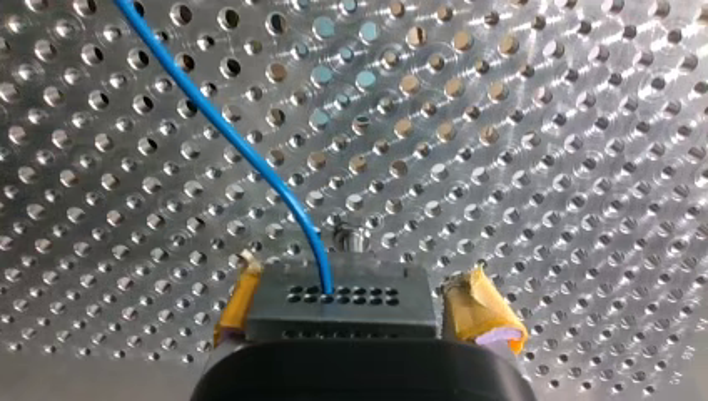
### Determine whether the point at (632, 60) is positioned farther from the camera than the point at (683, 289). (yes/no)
No

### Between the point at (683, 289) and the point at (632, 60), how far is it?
0.13 meters

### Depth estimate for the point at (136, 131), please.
0.24 meters

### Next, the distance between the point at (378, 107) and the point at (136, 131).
0.11 meters

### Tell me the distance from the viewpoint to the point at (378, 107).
0.23 meters

